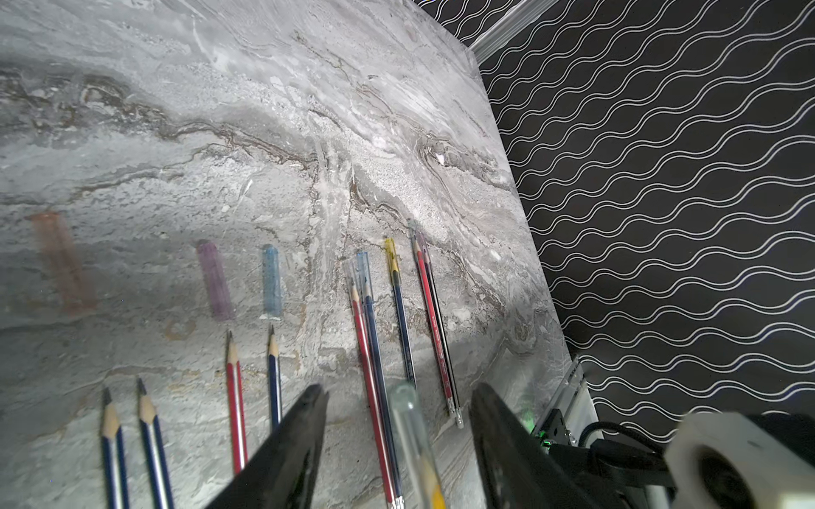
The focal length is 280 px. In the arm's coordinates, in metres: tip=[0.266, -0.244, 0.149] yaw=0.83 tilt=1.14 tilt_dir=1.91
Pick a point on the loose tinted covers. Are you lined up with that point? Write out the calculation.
Loose tinted covers: pixel (214, 280)
Spot straight below the gripper: (251, 397)
Error right in the picture ≈ -0.037 m
Error up in the picture ≈ 0.061 m
Picture right, in the arm's axes = (cos(yaw), sin(yaw)) = (cos(0.83), sin(0.83)) = (0.675, 0.738)
Picture up, in the arm's axes = (-sin(yaw), cos(yaw)) = (-0.738, 0.675)
Move = error right × picture right + error up × picture up = -0.037 × (0.675, 0.738) + 0.061 × (-0.738, 0.675) = (-0.070, 0.014) m
New position = tip + move = (0.266, -0.244) + (-0.070, 0.014) = (0.196, -0.230) m
Distance to move = √((-0.070)² + 0.014²) = 0.071 m
Lined up (within 0.02 m)? 0.071 ≥ 0.02, so no
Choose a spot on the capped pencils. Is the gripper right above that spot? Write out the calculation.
Capped pencils: pixel (399, 299)
Spot straight below the gripper: (251, 397)
Error right in the picture ≈ 0.121 m
Error up in the picture ≈ 0.080 m
Picture right, in the arm's axes = (cos(yaw), sin(yaw)) = (cos(0.83), sin(0.83)) = (0.675, 0.738)
Picture up, in the arm's axes = (-sin(yaw), cos(yaw)) = (-0.738, 0.675)
Move = error right × picture right + error up × picture up = 0.121 × (0.675, 0.738) + 0.080 × (-0.738, 0.675) = (0.023, 0.143) m
New position = tip + move = (0.266, -0.244) + (0.023, 0.143) = (0.289, -0.101) m
Distance to move = √(0.023² + 0.143²) = 0.145 m
Lined up (within 0.02 m)? 0.145 ≥ 0.02, so no
